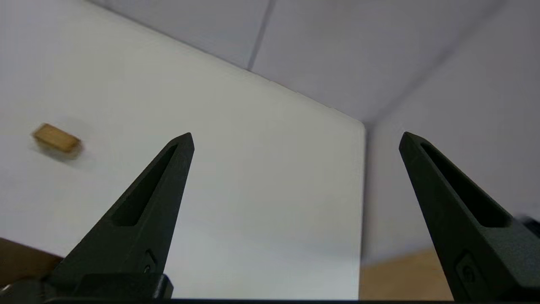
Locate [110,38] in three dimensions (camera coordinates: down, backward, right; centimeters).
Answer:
(-30.7, -72.8, -43.1)

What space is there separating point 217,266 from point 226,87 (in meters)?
0.47

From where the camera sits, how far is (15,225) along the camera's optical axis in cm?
44.9

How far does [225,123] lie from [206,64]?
0.21 m

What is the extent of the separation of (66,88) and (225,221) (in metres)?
0.47

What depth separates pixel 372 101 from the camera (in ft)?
2.63

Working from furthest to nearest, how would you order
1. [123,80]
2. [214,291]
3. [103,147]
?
[123,80]
[103,147]
[214,291]

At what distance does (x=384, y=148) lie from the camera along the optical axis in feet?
2.49

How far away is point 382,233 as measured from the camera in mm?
623

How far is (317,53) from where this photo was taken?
72.5 centimetres

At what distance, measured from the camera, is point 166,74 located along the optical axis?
0.72 meters

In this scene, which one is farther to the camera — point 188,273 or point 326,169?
point 326,169

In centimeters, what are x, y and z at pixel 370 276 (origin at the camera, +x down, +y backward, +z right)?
(28.8, -62.8, 23.1)

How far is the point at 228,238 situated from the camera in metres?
0.55

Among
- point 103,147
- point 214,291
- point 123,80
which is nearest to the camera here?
point 214,291

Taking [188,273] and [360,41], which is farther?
[360,41]

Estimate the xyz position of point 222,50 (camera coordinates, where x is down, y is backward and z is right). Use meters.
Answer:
(-0.295, -0.792, -0.142)

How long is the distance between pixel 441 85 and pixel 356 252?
43.6 centimetres

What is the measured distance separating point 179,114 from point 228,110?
12.5 centimetres

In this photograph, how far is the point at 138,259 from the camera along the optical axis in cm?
7.2

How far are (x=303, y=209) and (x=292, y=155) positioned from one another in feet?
0.49

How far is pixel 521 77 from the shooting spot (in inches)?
18.17

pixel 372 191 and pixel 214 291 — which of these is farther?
pixel 372 191
